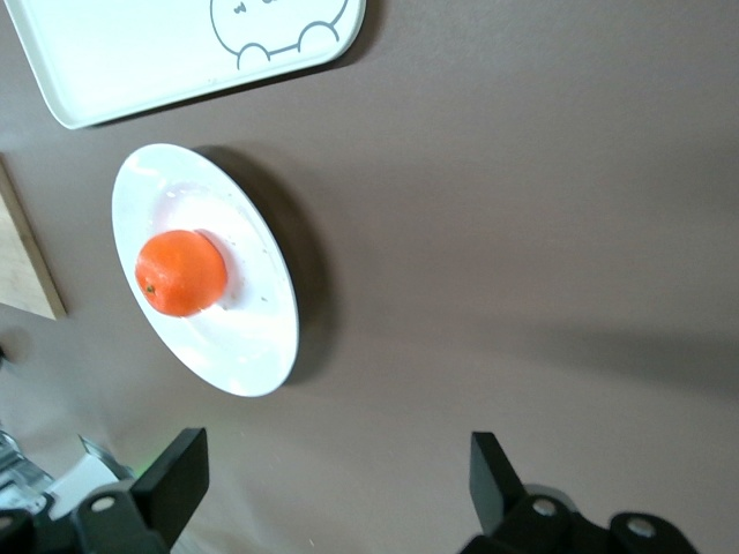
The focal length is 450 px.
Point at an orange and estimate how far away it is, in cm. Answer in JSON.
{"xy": [180, 268], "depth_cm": 33.9}
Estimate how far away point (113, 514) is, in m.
0.102
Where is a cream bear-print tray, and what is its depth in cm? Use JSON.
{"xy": [109, 60], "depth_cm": 36.6}
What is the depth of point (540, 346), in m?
0.253
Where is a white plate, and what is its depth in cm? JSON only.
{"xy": [239, 343], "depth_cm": 39.7}
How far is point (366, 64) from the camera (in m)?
0.246
